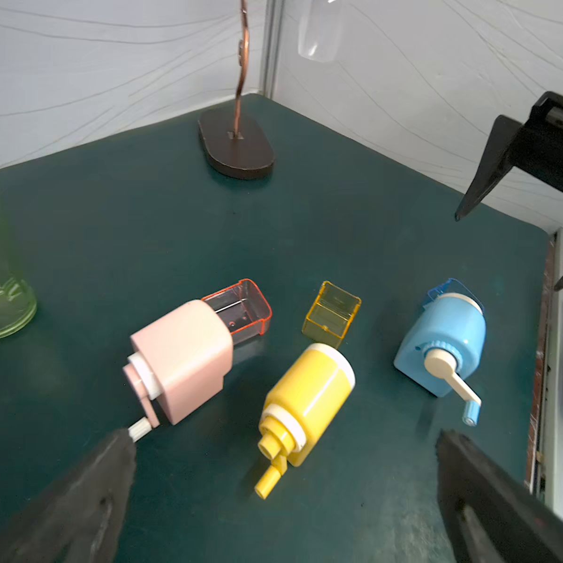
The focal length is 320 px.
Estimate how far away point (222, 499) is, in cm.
24.0
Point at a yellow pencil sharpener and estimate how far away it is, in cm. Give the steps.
Location: (335, 308)
Edge pixels: (312, 306), (349, 325)
Size in the image = √((349 − 312)² + (325 − 306)²) = 42 px
Real size ≈ 4.8 cm
Depth = focal length × real size ÷ size in the image = 320 × 4.8 ÷ 42 = 36.6 cm
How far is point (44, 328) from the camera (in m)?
0.301
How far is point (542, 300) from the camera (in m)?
0.464
